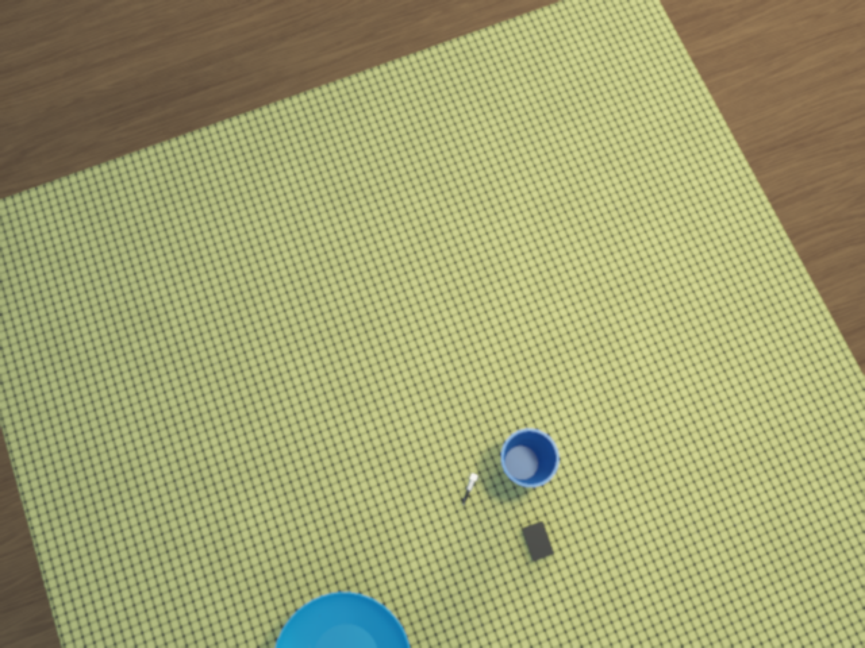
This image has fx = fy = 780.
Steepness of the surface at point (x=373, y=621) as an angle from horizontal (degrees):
41
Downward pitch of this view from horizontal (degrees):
76
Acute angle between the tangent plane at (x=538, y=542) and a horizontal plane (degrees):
0
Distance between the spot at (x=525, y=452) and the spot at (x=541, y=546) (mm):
130
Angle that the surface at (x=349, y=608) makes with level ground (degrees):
43
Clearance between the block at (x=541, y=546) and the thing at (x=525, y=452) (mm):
56
